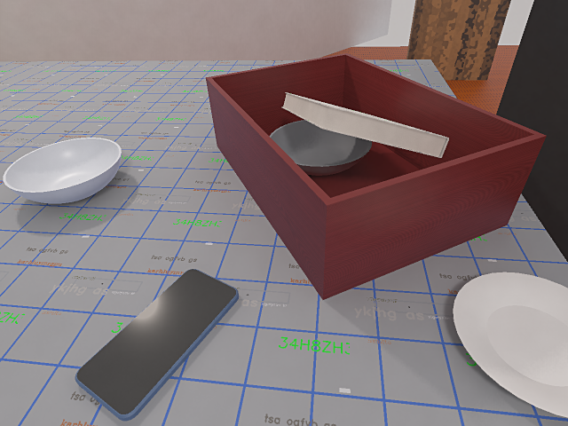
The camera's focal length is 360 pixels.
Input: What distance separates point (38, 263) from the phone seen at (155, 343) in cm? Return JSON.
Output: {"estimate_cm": 20.9}
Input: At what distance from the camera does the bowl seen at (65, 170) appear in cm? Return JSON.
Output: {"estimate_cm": 57.7}
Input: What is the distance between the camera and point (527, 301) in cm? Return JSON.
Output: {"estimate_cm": 35.0}
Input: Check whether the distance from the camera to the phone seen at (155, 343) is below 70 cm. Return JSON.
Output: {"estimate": true}
